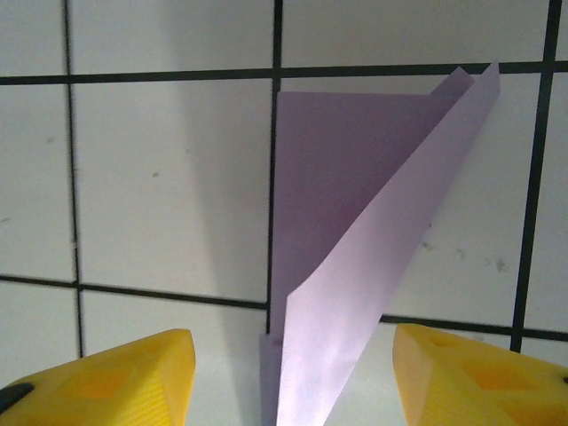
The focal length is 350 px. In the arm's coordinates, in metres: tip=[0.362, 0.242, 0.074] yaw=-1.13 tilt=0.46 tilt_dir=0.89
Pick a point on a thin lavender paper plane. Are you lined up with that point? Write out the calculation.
Thin lavender paper plane: pixel (367, 163)
Going straight down, the gripper lands at: (319, 288)
Offset right in the picture: about 0.020 m
Offset up in the picture: about 0.052 m
Picture right, in the arm's axes = (cos(yaw), sin(yaw)) = (cos(-1.13), sin(-1.13)) = (0.427, -0.904)
Picture up, in the arm's axes = (-sin(yaw), cos(yaw)) = (0.904, 0.427)
Move = offset right * picture right + offset up * picture up = 0.020 * (0.427, -0.904) + 0.052 * (0.904, 0.427) = (0.056, 0.004) m
New position = tip + move = (0.362, 0.242) + (0.056, 0.004) = (0.418, 0.246) m
Distance to move = sqrt(0.056^2 + 0.004^2) = 0.056 m
Lined up (within 0.02 m)? 0.056 >= 0.02, so no
